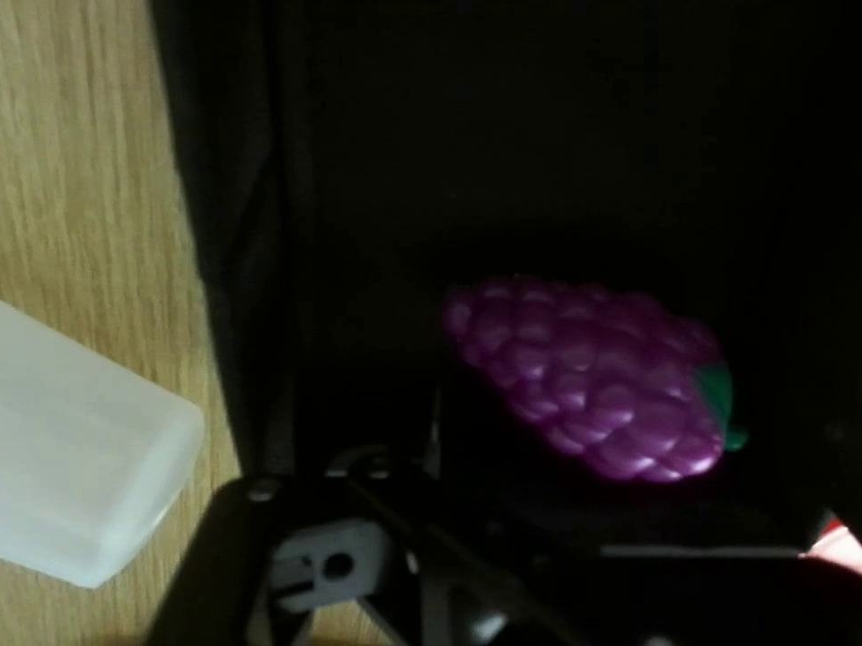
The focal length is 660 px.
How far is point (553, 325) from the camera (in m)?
0.16
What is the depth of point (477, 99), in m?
0.16
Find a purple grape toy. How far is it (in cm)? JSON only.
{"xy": [605, 369], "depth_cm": 15.3}
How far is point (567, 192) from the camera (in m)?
0.17
